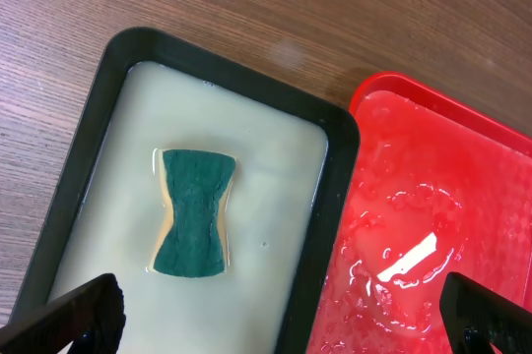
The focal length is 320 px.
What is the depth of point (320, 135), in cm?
28.0
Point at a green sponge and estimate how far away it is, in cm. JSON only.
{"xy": [195, 171], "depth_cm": 21.9}
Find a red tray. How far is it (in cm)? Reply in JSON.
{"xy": [460, 181], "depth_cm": 33.5}
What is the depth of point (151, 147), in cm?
23.7
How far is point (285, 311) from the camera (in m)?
0.267
